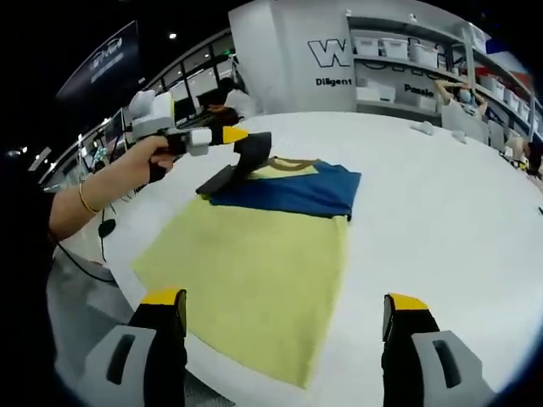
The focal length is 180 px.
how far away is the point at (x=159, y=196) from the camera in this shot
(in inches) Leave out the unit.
18.7
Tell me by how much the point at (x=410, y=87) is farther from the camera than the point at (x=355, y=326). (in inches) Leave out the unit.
52.7
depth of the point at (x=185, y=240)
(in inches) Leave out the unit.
11.8
